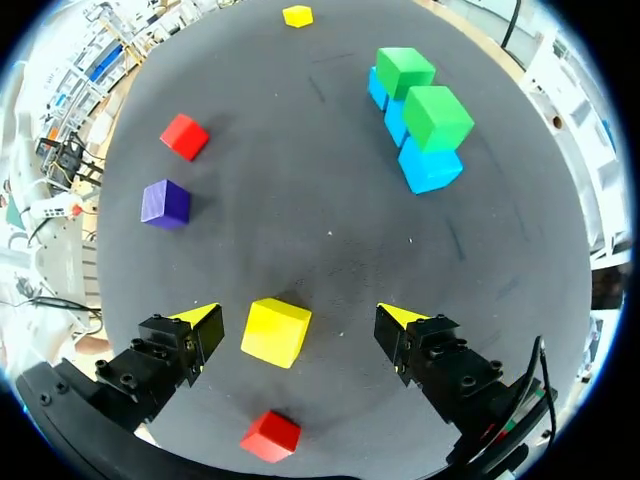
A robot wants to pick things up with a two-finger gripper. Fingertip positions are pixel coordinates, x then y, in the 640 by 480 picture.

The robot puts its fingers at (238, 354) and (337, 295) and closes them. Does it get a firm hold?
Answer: Yes

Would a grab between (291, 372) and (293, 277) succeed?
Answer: Yes

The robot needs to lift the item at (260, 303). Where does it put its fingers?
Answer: [[245, 312], [321, 340]]

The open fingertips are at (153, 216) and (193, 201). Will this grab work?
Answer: Yes

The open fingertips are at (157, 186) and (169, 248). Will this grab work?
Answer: Yes

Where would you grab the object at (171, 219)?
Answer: [[160, 258], [196, 164]]

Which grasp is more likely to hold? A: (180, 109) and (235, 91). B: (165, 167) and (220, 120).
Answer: B

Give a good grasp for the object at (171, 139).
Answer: [[173, 161], [204, 122]]

